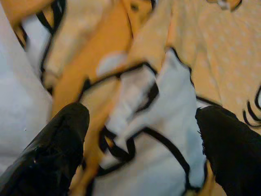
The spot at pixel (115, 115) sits 126 mm from the camera.
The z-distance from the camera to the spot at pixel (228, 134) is 74 mm.
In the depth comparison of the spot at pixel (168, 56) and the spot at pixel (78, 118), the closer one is the spot at pixel (78, 118).
